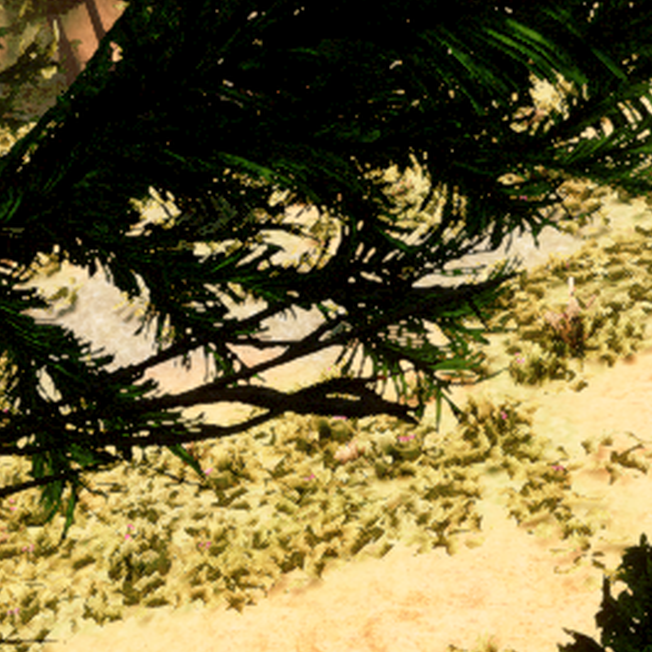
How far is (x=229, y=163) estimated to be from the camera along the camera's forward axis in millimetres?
2190

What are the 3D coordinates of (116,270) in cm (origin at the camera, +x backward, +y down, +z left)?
(-228, -14, 60)

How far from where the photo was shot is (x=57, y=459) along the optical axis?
214cm

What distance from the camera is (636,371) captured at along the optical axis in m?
9.64

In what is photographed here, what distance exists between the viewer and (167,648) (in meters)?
7.00

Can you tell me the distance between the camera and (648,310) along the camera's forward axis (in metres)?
10.4

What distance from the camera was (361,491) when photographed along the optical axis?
8.71 metres

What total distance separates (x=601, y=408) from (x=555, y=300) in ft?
7.37

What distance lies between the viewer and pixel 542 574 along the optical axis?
7.04 metres

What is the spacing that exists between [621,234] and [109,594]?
8451mm

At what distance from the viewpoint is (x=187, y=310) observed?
7.44 ft

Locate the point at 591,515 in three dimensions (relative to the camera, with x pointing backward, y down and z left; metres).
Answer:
(-7.58, 1.88, -2.55)

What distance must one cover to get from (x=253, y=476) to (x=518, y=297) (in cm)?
455

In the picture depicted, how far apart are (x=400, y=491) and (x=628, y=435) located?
96.8 inches

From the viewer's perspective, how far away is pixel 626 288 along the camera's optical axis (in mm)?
10833

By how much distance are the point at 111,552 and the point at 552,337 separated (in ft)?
20.0

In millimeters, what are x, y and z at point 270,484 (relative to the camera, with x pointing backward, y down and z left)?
(-9075, 1910, 663)

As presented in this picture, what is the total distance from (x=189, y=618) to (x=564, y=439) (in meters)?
4.53
